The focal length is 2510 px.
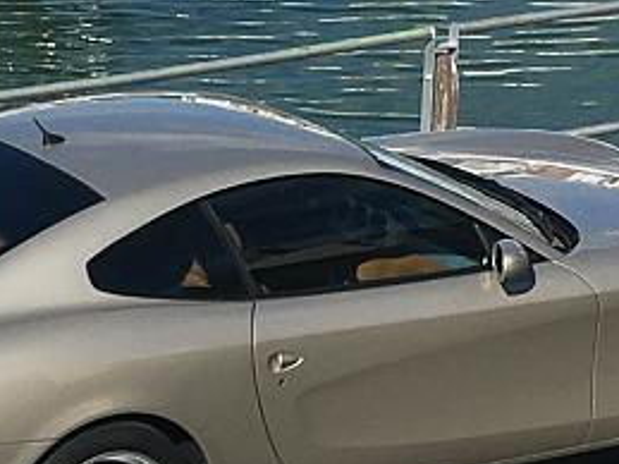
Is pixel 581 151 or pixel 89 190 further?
pixel 581 151

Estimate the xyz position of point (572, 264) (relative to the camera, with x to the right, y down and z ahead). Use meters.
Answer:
(0.85, 0.10, 8.12)

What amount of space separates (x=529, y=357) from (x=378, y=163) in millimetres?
776

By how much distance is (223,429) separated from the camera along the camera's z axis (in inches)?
290

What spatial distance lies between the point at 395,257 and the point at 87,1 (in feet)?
60.2

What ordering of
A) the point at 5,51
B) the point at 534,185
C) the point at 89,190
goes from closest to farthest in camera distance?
the point at 89,190, the point at 534,185, the point at 5,51

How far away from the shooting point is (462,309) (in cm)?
782

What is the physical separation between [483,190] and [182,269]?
1428mm

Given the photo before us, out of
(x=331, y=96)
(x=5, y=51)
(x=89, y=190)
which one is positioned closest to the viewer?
(x=89, y=190)

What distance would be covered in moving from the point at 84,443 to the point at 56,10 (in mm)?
19356

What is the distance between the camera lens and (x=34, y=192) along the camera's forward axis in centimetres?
749

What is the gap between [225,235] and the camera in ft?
24.7

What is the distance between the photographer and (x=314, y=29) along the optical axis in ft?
77.7

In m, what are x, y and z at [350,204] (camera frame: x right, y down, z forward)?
(0.13, -0.08, 7.78)

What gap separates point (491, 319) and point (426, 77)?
3929 mm

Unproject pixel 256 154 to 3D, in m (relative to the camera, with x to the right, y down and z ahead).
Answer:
(-0.16, -0.24, 7.72)

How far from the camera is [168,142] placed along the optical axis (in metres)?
7.83

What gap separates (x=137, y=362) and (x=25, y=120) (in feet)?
4.06

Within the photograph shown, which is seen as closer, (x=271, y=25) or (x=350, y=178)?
(x=350, y=178)

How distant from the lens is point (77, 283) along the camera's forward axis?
23.8 feet

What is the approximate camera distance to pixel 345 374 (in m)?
7.62

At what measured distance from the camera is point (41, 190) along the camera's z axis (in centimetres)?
750

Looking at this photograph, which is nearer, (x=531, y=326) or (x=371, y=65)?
(x=531, y=326)
